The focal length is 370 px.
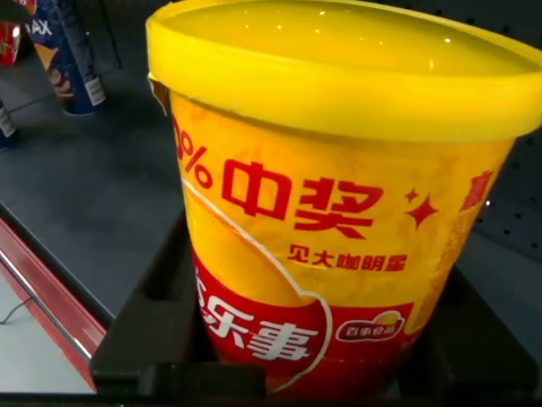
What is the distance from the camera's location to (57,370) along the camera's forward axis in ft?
3.695

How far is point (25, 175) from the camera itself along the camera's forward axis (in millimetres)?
427

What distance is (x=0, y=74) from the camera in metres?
0.621

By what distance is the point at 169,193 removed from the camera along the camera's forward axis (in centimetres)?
40.8

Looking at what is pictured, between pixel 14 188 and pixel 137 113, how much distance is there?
7.34 inches

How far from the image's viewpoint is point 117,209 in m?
0.387

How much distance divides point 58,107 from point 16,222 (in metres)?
0.227

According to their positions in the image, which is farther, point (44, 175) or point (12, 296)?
point (12, 296)

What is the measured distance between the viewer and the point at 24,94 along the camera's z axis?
0.563m

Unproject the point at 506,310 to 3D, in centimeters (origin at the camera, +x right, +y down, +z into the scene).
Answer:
(19.4, 8.8, 31.1)

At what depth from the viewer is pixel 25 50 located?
0.646m

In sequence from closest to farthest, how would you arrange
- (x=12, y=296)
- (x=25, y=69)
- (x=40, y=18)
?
(x=40, y=18) → (x=25, y=69) → (x=12, y=296)

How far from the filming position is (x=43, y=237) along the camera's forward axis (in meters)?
0.358

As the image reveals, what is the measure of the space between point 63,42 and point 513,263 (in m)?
0.545

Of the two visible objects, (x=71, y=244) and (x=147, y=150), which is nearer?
(x=71, y=244)

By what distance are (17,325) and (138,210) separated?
117.8cm

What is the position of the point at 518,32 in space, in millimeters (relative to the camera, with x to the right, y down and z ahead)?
(173, -120, 264)

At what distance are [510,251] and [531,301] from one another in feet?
0.180

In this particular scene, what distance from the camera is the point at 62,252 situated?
34.6 centimetres

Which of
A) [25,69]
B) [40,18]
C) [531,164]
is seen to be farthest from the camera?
[25,69]

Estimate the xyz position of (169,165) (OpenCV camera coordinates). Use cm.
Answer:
(-12.1, -4.5, 44.2)

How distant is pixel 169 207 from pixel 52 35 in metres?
0.260

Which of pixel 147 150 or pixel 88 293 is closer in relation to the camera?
pixel 88 293
